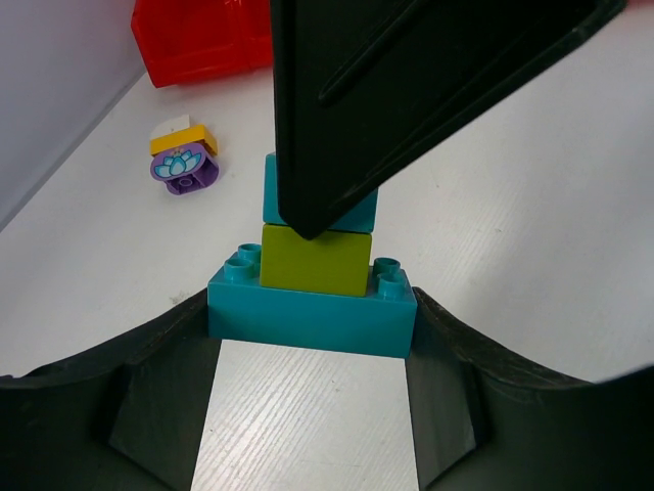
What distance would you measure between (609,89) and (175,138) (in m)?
0.431

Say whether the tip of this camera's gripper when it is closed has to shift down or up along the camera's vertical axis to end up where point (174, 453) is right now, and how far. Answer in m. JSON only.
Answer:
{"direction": "down", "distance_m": 0.034}

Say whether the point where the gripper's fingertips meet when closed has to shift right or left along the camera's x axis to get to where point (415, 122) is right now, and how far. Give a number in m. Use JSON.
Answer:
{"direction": "right", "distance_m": 0.025}

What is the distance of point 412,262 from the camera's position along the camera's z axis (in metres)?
0.353

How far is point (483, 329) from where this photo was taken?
32.1cm

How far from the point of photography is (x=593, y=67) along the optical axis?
384 mm

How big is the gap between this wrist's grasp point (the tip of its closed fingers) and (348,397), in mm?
204

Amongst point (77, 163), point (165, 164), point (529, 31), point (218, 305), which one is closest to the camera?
point (529, 31)

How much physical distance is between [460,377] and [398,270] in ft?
0.195

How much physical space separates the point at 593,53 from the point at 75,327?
23.09 inches

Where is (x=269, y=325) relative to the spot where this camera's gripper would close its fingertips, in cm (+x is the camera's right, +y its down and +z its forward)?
(-1.1, 0.6, -2.8)

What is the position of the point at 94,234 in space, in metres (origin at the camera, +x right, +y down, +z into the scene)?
(-0.255, -0.019, 0.441)

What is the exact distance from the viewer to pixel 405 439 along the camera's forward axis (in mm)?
305

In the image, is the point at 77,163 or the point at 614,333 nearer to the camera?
the point at 614,333

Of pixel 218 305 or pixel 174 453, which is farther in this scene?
pixel 218 305

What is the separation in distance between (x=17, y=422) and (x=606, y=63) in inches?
19.66

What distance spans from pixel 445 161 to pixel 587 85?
0.155 metres

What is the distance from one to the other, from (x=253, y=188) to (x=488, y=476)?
376mm

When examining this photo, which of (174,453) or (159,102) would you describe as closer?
(174,453)

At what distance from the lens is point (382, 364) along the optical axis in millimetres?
328

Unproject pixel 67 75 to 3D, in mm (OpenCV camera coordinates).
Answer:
(-312, -216, 482)

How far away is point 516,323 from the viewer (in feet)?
1.041

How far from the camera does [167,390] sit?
9.6cm

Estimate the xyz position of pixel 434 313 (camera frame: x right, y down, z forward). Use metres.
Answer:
(0.032, 0.018, 0.115)

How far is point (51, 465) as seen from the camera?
2.37 inches

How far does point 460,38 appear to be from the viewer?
0.240ft

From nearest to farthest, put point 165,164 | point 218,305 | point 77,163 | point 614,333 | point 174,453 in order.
point 174,453 < point 218,305 < point 614,333 < point 165,164 < point 77,163
